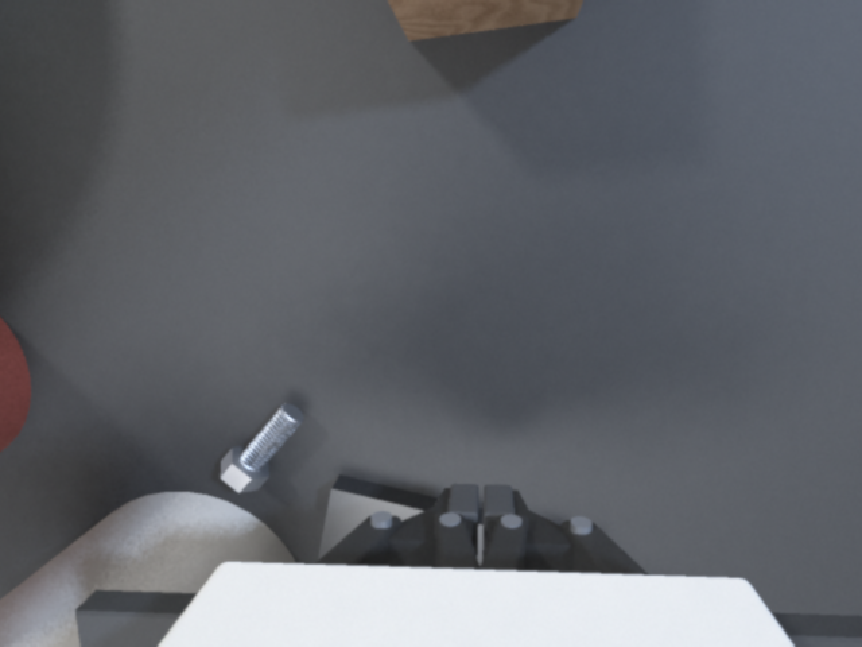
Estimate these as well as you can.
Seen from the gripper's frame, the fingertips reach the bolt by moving 7 centimeters to the left, 0 centimeters up and 2 centimeters forward.
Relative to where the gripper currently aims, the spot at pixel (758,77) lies 7 centimeters to the right and 11 centimeters up.
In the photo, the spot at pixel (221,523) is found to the left of the gripper.
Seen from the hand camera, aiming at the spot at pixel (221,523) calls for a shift down.
